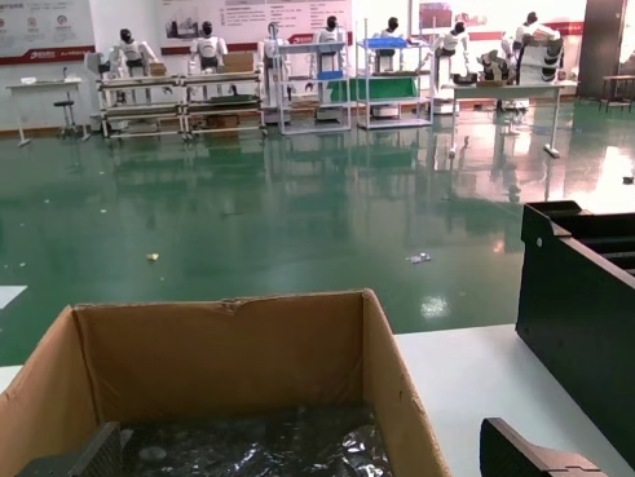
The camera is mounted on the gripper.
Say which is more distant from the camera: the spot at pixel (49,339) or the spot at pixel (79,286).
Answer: spot at pixel (79,286)
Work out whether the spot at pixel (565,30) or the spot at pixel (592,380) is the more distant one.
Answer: spot at pixel (565,30)
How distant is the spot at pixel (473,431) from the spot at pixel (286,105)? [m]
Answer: 5.98
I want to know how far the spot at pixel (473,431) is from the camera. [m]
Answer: 0.48
